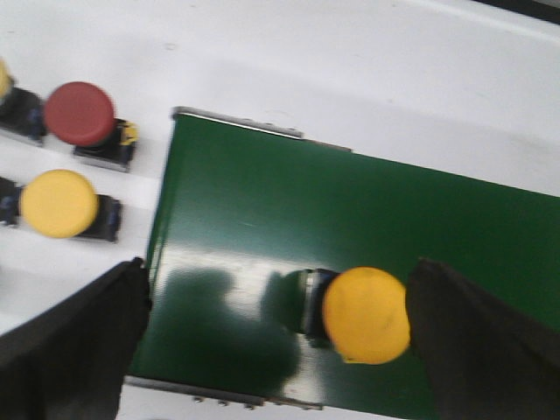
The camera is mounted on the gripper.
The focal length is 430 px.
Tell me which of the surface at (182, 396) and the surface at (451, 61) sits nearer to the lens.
the surface at (182, 396)
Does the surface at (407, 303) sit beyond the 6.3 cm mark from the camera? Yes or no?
yes
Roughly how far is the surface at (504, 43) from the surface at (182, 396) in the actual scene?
40.0 cm
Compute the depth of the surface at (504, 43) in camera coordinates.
39.9 cm
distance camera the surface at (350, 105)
35.9 cm
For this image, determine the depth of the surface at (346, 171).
27.0 cm
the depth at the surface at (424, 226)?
27.1 cm
